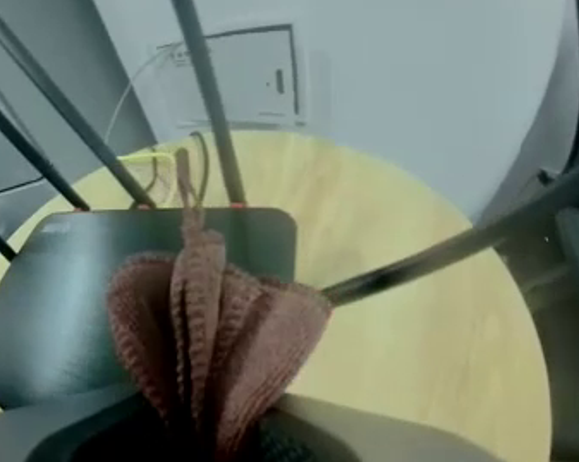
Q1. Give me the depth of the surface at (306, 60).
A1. 45.7 centimeters

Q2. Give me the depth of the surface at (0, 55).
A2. 24.0 centimeters

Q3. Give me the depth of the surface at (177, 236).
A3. 16.6 centimeters

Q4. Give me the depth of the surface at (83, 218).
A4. 17.7 centimeters

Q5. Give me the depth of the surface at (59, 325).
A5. 11.7 centimeters

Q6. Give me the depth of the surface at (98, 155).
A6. 15.7 centimeters

